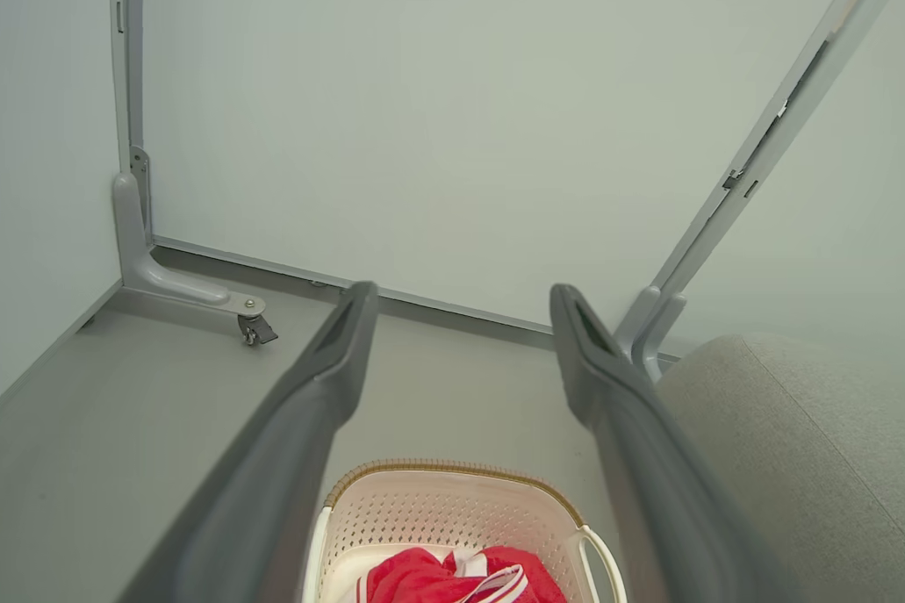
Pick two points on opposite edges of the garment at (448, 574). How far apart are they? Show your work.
Physical span ≈ 21.0 cm
Edges: (365, 574), (549, 574)
Span in pixels = 549 − 365 = 184 px
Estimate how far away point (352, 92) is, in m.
0.647
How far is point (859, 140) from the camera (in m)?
0.735
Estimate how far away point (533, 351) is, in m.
0.969
